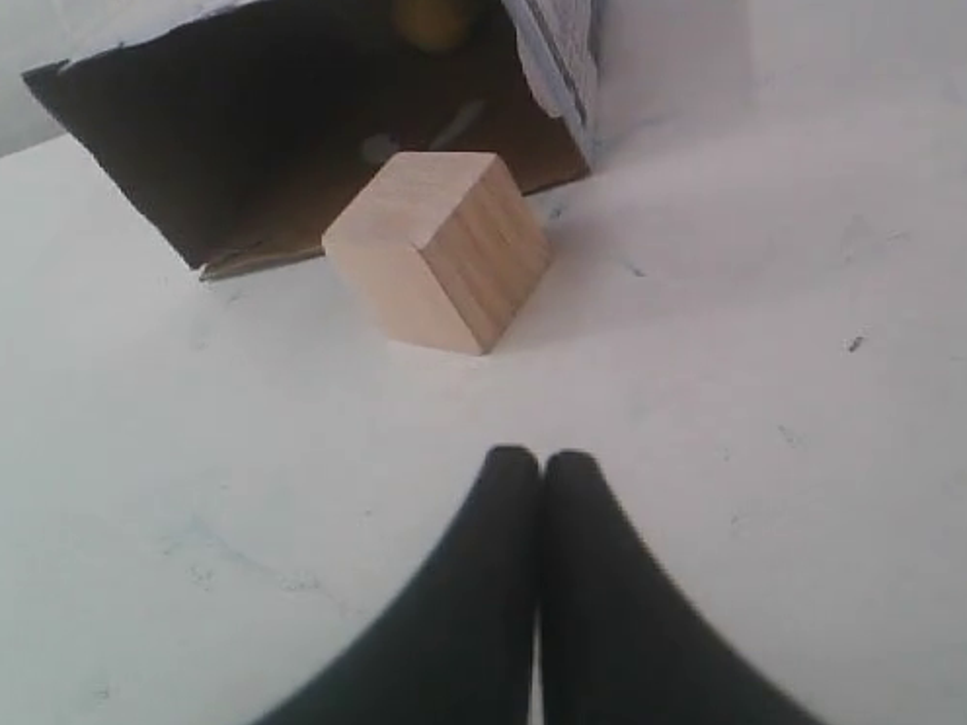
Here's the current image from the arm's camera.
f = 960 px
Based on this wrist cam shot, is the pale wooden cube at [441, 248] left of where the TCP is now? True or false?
true

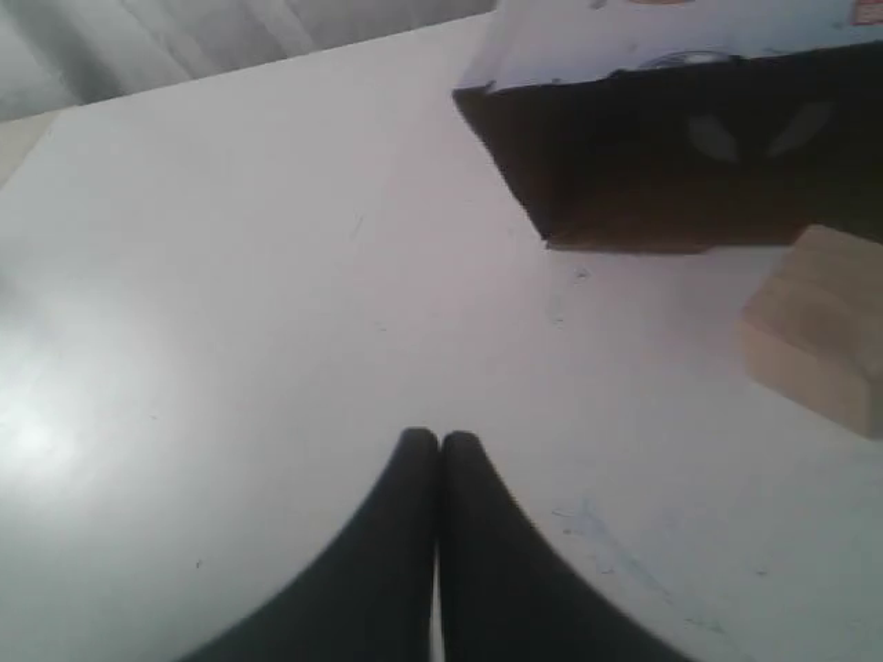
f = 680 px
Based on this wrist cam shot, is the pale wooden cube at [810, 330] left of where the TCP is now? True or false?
false

